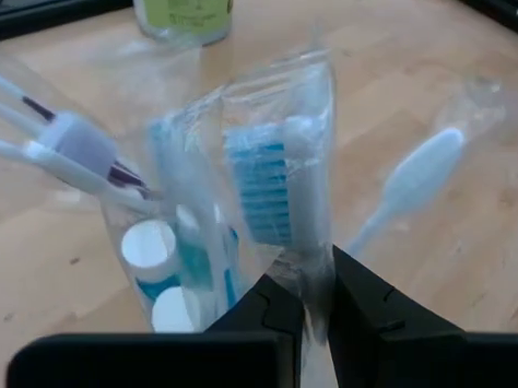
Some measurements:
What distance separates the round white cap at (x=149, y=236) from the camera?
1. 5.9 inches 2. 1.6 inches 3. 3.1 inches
1

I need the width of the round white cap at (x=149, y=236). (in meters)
0.021 meters

